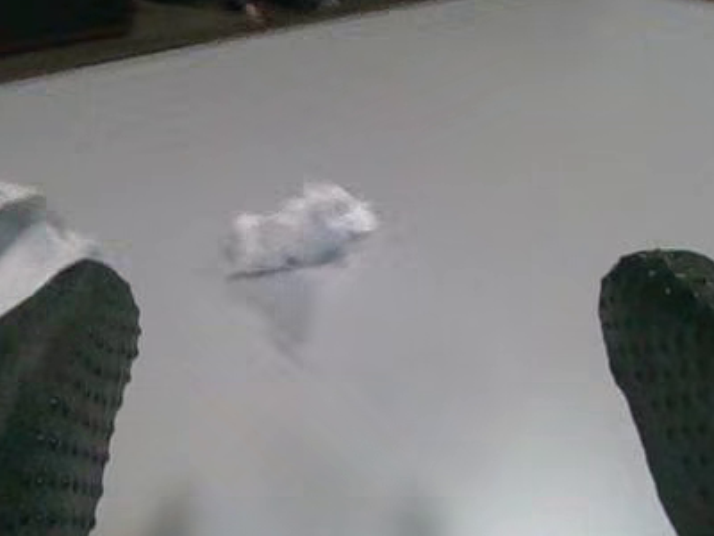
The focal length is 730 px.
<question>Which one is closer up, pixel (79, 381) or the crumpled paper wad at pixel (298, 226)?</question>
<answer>pixel (79, 381)</answer>
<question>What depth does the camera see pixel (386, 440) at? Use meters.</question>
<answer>approximately 0.26 m</answer>
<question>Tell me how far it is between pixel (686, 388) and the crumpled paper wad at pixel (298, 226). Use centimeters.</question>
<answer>approximately 29 cm</answer>
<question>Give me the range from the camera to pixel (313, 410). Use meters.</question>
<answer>approximately 0.27 m</answer>
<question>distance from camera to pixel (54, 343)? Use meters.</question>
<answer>approximately 0.07 m</answer>
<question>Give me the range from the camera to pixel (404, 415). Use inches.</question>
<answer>approximately 11 in</answer>
